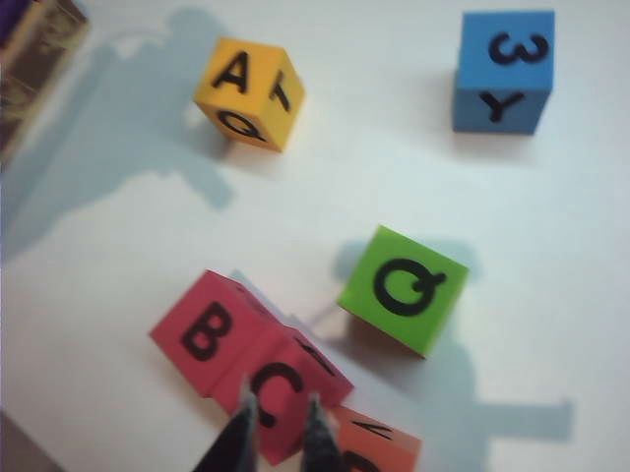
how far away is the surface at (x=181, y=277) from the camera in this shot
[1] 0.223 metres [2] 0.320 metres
[2]
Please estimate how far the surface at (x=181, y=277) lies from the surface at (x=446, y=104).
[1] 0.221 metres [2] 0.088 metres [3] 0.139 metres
[1]
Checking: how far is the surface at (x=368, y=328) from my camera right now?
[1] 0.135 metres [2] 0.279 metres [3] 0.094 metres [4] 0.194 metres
[2]
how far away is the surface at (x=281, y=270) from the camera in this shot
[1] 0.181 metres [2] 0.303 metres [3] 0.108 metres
[2]
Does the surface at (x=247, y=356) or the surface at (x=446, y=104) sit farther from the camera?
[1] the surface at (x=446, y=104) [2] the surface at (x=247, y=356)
[1]
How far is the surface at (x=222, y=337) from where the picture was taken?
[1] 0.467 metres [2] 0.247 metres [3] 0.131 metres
[2]
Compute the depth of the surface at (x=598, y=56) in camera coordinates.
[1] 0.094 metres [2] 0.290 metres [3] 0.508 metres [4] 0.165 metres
[2]
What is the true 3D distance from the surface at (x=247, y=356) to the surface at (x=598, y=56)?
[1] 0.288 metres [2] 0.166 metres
[1]
